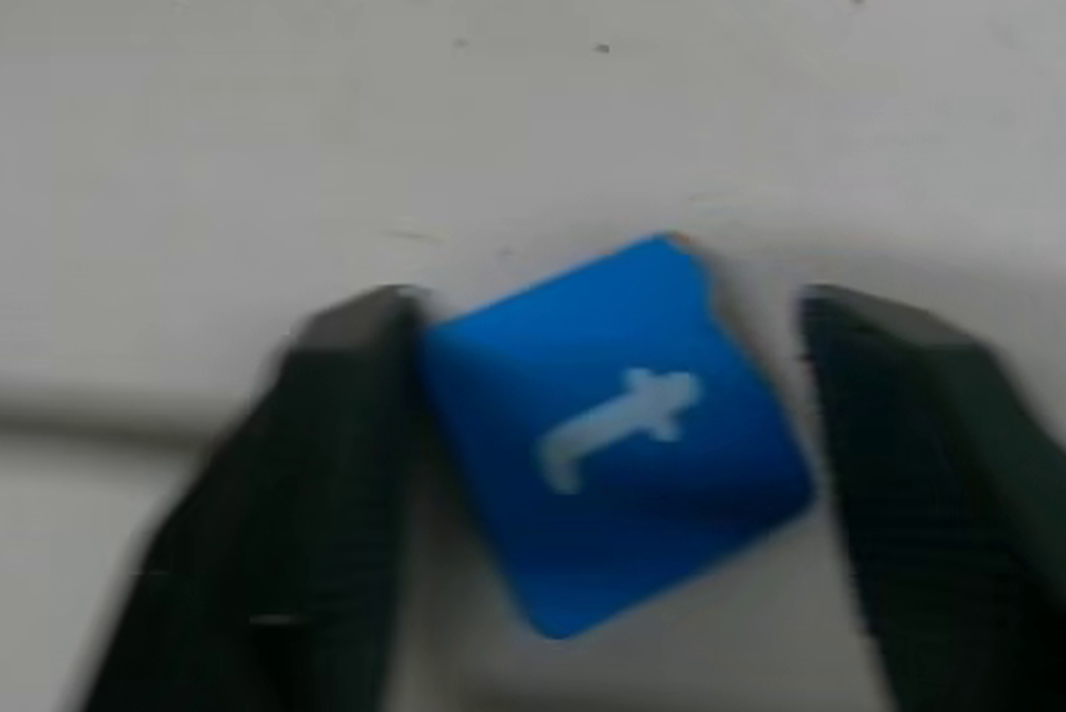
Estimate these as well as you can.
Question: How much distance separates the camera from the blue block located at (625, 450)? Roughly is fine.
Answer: Approx. 0.09 meters

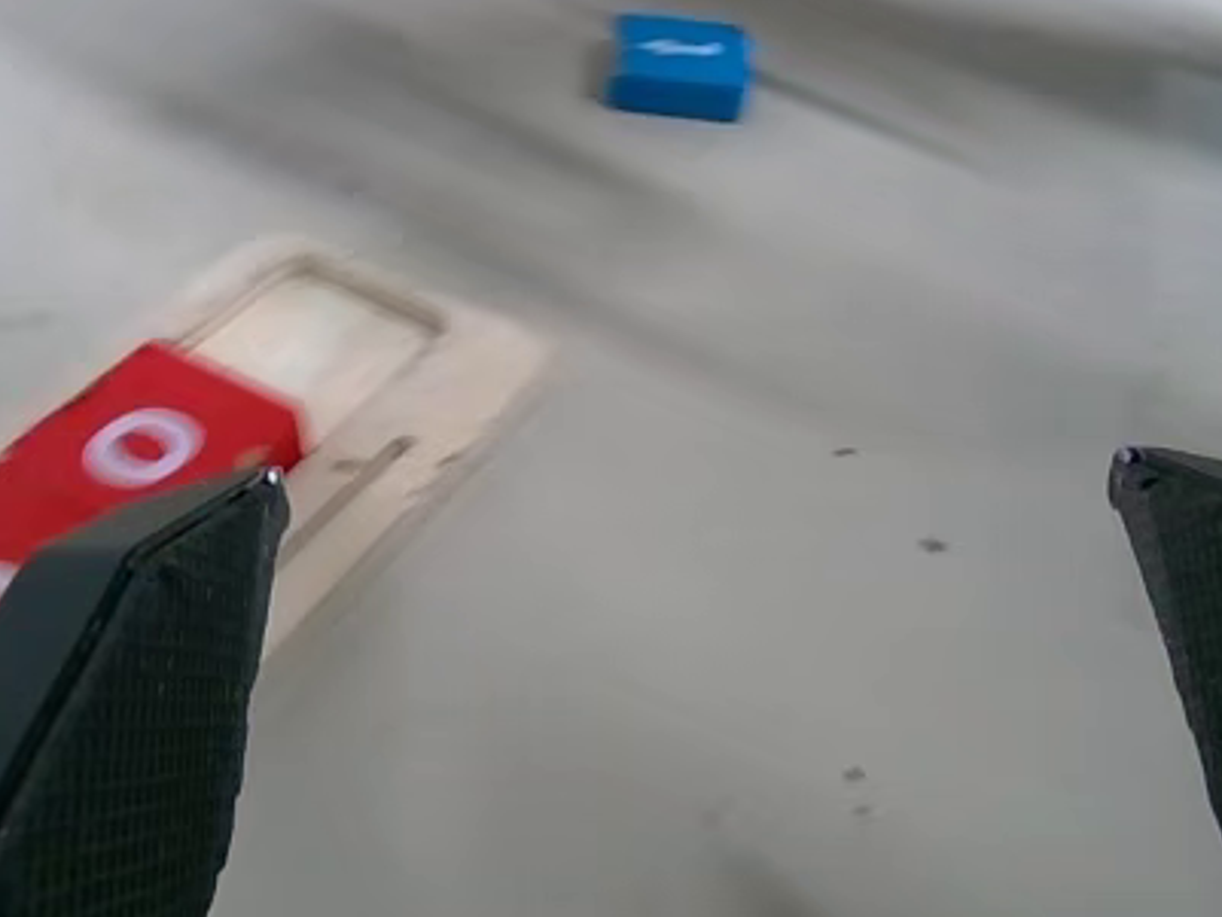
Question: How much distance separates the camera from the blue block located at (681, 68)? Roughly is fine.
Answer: Approx. 0.26 meters

